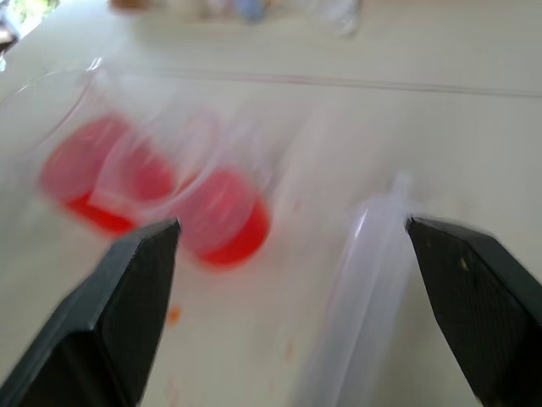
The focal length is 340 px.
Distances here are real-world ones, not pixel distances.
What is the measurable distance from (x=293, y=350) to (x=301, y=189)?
104 millimetres

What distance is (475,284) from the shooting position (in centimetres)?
6.8

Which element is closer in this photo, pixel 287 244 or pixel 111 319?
pixel 111 319

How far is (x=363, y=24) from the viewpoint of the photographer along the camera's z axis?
306mm

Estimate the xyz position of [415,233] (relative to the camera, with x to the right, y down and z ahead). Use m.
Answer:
(0.043, 0.009, 0.096)

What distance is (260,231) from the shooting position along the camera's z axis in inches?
8.69

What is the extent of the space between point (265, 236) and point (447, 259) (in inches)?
5.91

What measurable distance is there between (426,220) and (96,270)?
8.6 centimetres

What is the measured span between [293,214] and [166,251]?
5.55 inches

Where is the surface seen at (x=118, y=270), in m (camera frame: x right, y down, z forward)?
(-0.029, 0.013, 0.066)

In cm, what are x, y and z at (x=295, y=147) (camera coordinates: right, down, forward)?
(2.1, -4.2, 25.4)

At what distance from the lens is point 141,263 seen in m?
0.073

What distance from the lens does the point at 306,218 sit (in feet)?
0.713

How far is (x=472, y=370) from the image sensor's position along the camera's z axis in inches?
2.77

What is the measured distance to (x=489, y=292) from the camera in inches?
2.52

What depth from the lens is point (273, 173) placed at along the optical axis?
24.5 centimetres

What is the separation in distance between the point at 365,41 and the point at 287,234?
195 mm

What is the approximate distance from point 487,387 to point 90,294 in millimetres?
80

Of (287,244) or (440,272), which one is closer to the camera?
(440,272)

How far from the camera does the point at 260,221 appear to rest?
221mm
